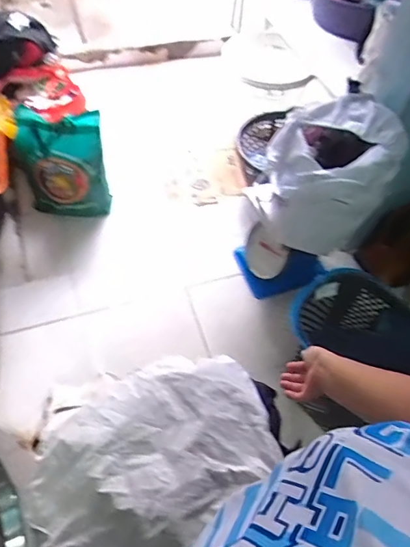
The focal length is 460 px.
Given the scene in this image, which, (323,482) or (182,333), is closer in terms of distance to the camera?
(323,482)

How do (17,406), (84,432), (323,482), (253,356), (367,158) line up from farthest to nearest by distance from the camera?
(253,356) → (17,406) → (367,158) → (84,432) → (323,482)

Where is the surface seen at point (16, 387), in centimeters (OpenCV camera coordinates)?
(-60.7, 36.8, 148.0)

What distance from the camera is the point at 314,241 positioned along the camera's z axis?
139.2cm

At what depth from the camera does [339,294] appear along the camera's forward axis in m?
1.294

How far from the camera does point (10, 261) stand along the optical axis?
67.13 inches

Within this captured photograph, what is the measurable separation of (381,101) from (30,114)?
1.184 metres

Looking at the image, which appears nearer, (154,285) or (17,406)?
(17,406)

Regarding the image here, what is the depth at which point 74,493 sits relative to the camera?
877 mm

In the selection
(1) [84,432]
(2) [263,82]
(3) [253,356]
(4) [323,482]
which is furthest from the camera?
(2) [263,82]

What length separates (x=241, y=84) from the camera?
2062 mm

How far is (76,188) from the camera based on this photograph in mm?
1754

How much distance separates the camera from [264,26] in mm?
2104

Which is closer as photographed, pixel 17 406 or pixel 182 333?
pixel 17 406

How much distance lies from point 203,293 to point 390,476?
4.418ft

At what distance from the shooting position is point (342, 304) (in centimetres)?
132.1

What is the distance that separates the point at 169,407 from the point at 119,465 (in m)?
0.145

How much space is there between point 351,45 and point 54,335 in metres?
1.590

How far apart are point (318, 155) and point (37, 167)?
1039mm

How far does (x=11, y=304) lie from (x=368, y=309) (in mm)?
1211

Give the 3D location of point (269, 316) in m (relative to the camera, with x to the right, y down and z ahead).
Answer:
(0.232, 0.153, 1.639)

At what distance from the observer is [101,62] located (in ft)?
7.874

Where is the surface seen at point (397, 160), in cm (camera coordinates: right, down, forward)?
(53.2, -31.1, 126.7)
